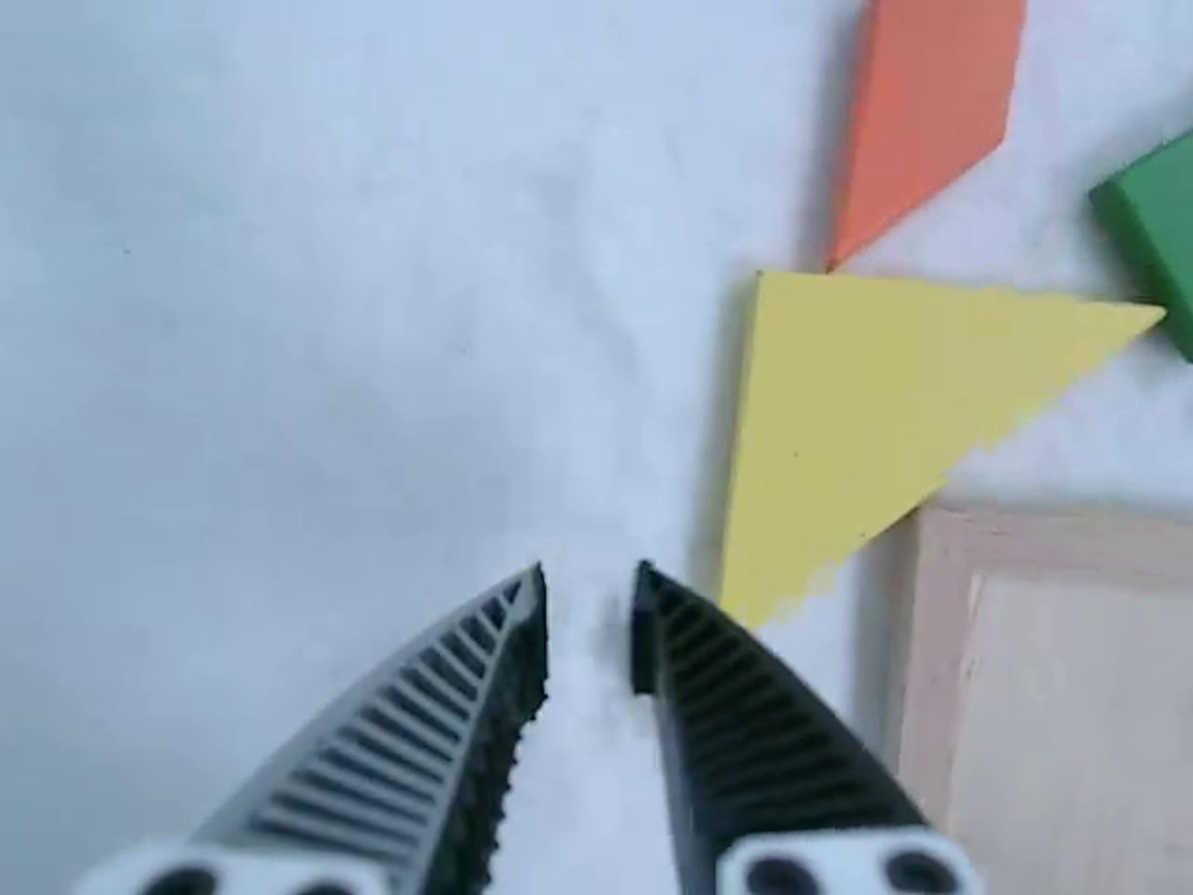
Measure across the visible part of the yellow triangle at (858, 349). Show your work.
True size ≈ 4.3 cm
Endpoints: (800, 274), (949, 467)
Size in the image = √((949 - 800)² + (467 - 274)²) = 244 px
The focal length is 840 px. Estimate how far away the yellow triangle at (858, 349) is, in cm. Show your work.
Distance = focal length × true size / size in the image = 840 × 4.3 / 244 = 14.8 cm
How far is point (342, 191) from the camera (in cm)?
15.9
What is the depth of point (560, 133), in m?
0.15
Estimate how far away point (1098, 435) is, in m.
0.15
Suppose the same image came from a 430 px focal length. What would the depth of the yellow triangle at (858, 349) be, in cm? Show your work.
Distance = focal length × true size / size in the image = 430 × 4.3 / 244 = 7.6 cm
